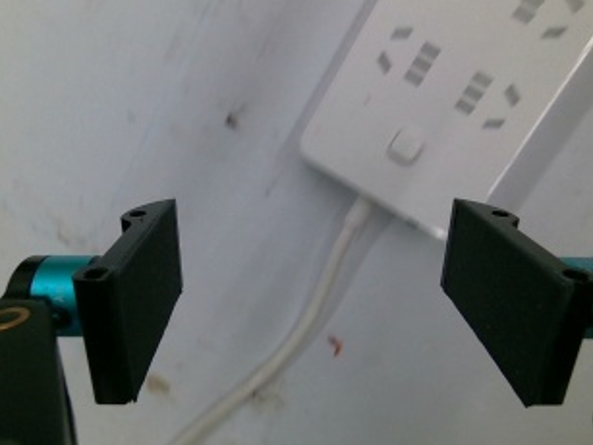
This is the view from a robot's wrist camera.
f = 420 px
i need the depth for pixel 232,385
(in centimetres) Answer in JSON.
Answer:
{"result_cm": 24.8}
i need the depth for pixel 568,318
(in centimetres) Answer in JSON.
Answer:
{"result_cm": 7.2}
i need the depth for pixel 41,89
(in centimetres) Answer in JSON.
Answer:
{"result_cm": 23.7}
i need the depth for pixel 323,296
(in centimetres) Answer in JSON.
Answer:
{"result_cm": 22.8}
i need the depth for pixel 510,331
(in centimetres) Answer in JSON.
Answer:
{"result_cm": 8.6}
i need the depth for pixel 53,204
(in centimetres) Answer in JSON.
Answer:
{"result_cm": 24.6}
